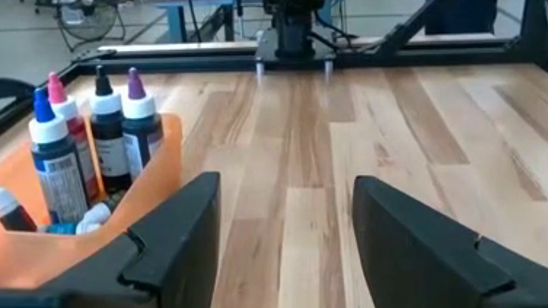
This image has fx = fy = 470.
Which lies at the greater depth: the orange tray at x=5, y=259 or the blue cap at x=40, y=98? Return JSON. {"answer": "blue cap"}
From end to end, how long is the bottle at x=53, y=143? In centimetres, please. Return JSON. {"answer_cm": 11.3}
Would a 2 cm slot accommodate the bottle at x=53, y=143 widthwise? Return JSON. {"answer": false}
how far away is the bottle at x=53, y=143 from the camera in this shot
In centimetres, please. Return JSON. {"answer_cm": 36.8}
